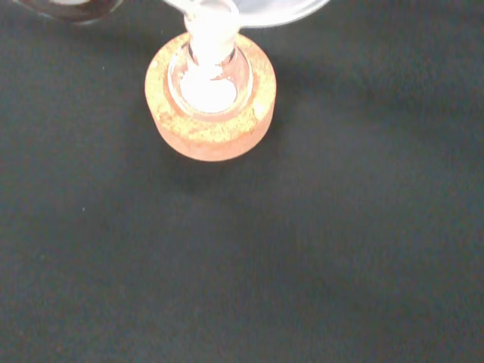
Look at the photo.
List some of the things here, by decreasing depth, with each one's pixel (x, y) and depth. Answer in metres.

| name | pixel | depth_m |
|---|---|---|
| round cork ring | [192, 138] | 0.266 |
| glass flask | [209, 78] | 0.262 |

